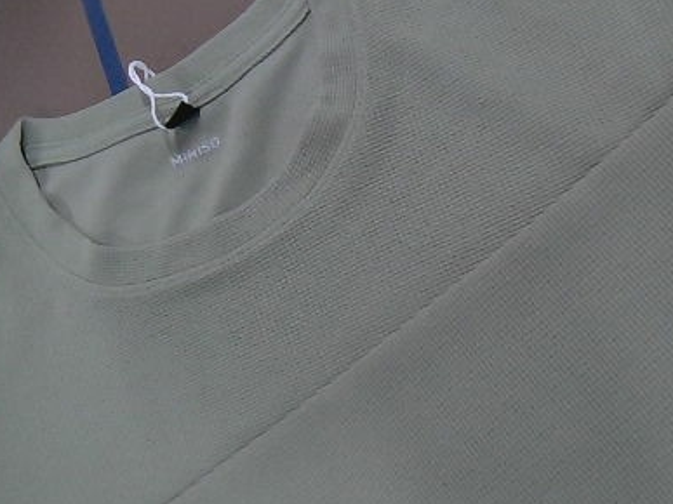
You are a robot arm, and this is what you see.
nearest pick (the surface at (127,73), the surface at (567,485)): surface at (567,485)
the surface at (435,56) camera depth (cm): 34.1
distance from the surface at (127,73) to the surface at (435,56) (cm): 15.7
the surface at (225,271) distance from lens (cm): 36.4
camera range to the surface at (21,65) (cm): 43.4
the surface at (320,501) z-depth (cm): 32.5
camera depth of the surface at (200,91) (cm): 38.8
